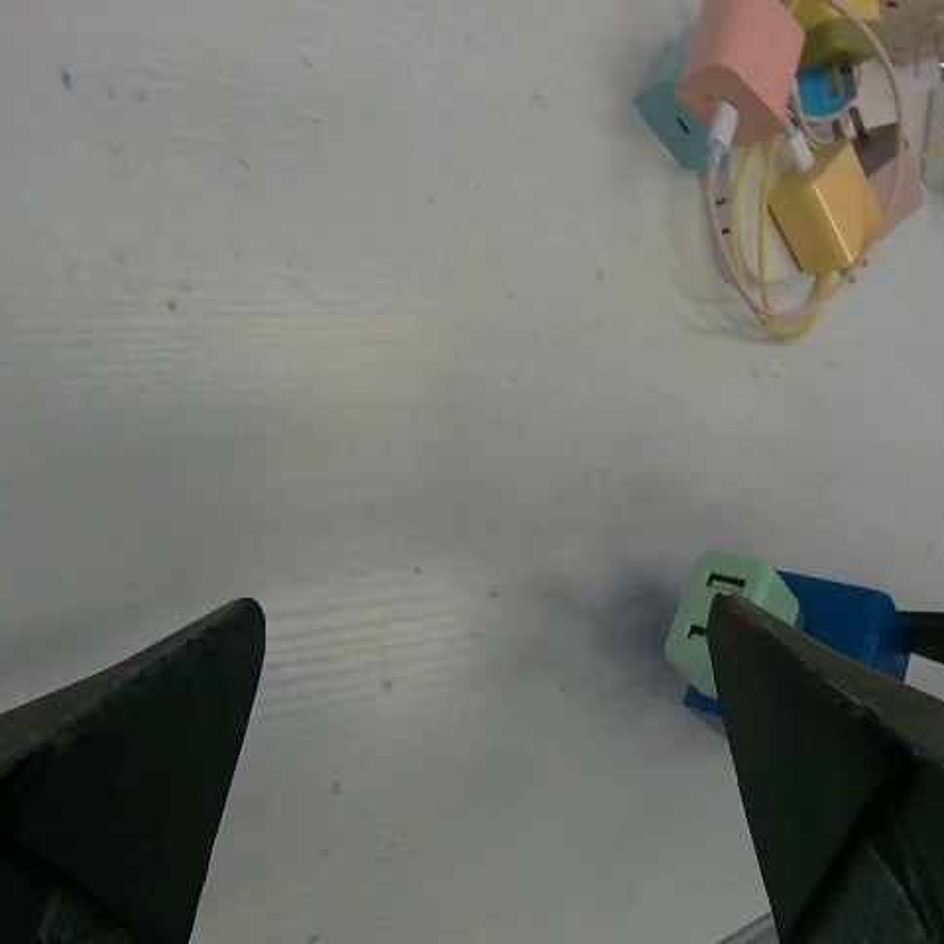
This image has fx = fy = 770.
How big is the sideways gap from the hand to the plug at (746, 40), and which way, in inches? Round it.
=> Right: 3 in.
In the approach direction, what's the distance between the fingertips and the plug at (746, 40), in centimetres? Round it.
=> 22 cm.
